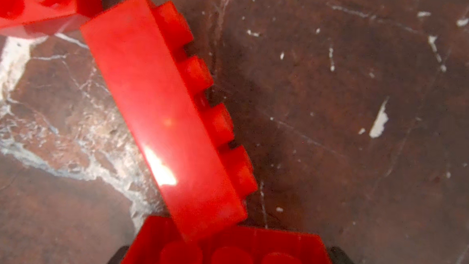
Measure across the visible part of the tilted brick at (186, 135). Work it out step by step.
True size ≈ 6.3 cm
Opposite edges: (121, 2), (230, 226)
Size in the image = √((230 − 121)² + (226 − 2)²) = 249 px
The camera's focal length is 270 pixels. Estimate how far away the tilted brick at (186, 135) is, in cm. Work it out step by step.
Distance from the camera = focal length × true size / size in the image = 270 × 6.3 / 249 = 6.8 cm
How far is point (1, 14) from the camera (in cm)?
8.2
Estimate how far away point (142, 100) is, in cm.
7.3
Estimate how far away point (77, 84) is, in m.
0.104
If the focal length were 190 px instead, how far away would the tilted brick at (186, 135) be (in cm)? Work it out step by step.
Distance from the camera = focal length × true size / size in the image = 190 × 6.3 / 249 = 4.8 cm
